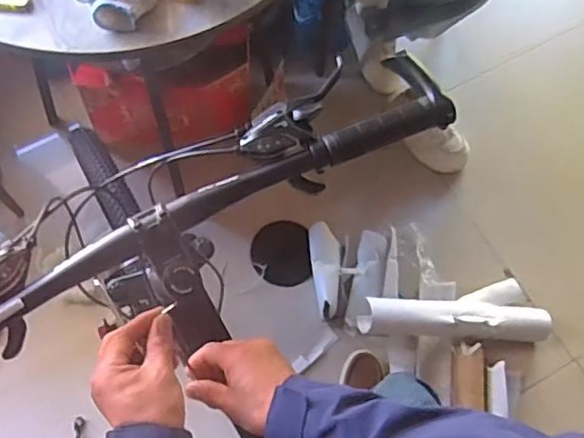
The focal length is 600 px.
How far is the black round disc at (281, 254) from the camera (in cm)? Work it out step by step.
Endpoints: (280, 220), (280, 287)
True span ≈ 16.6 cm
Span in pixels = 287 − 220 = 67 px
Distance = focal length × true span ÷ span in pixels = 600 × 16.6 ÷ 67 = 148.7 cm
